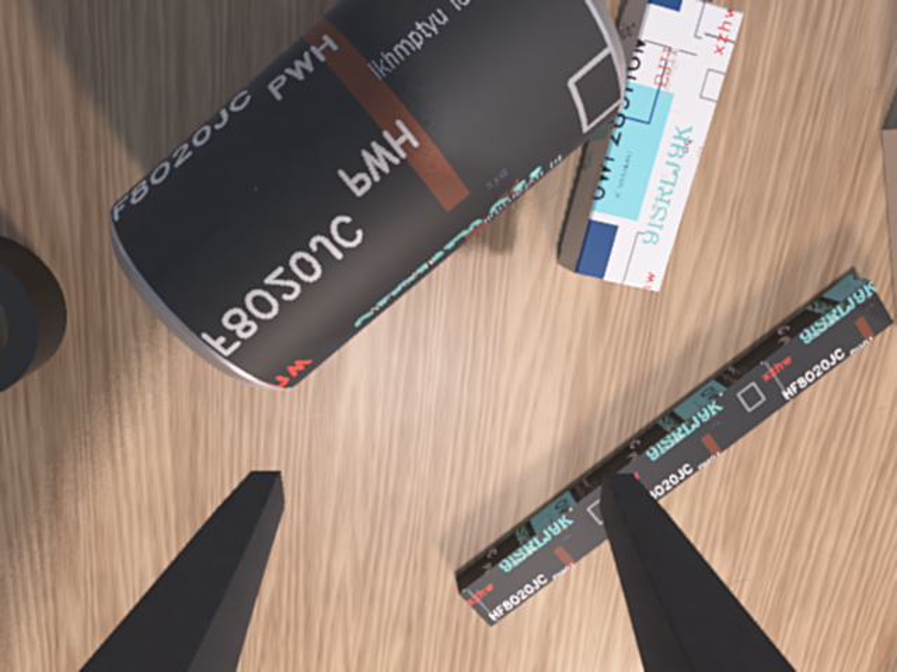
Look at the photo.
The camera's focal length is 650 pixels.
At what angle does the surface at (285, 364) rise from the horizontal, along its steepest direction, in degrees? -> 46
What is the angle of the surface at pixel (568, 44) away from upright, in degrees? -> 74
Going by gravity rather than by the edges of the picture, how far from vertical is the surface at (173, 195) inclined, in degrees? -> 47
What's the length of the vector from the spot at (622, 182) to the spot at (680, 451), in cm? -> 10
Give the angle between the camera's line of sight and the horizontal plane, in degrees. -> 73
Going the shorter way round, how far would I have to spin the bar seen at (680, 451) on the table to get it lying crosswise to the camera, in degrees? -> 38
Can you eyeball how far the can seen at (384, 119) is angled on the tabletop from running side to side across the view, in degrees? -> 39
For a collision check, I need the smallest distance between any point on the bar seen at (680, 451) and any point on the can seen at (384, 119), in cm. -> 11
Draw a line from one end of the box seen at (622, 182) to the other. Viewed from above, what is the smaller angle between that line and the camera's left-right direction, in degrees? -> 77
